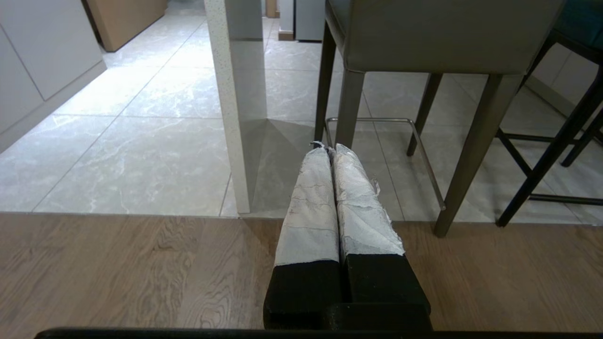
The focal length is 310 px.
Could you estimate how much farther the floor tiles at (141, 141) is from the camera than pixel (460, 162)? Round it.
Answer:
48 centimeters
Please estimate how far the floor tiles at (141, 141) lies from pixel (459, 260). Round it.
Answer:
125 centimeters
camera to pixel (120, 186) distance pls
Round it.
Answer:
106 centimeters
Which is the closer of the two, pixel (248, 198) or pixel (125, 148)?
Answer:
Pixel (248, 198)
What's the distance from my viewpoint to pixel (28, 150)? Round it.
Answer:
120 centimeters
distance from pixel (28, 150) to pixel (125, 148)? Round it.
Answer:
37 centimeters
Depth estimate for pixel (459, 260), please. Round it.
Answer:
90 centimeters
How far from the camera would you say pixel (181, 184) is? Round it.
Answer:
108 centimeters
